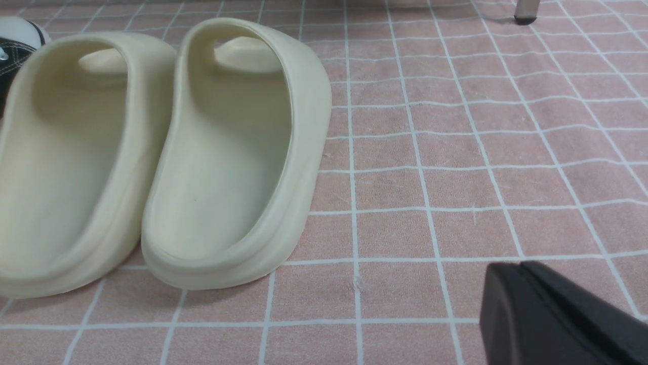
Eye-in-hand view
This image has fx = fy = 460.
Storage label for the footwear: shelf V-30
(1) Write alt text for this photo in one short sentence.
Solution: Cream slip-on footwear rests on a pinkish floor, with a dark object in the lower right corner.
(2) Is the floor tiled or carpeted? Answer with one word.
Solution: Tiled
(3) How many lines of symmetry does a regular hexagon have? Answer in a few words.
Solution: Six lines of symmetry
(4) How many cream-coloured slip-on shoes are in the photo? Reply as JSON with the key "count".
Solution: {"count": 2}
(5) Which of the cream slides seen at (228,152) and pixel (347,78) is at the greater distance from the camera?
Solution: Pixel (347,78)
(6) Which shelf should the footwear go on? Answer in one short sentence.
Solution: The footwear should go on shelf V-30.
